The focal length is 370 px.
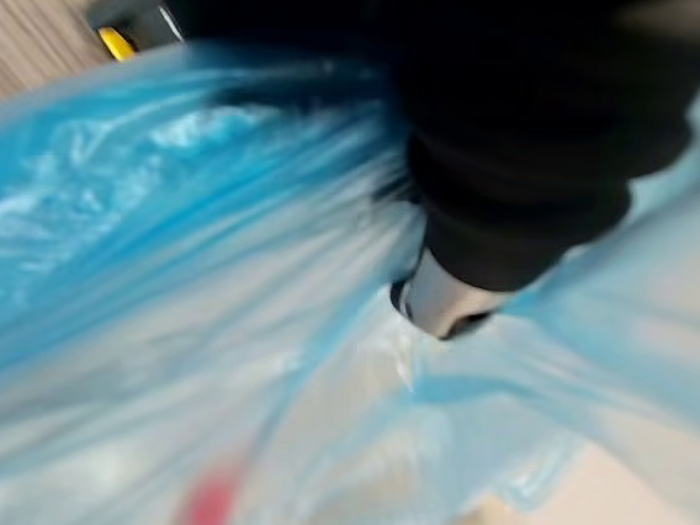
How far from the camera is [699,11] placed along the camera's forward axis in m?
0.084

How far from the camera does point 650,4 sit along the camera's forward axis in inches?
3.38

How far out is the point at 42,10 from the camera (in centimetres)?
94.6

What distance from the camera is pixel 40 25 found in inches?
36.56

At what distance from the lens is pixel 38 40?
91.2cm

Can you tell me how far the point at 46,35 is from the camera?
36.93 inches
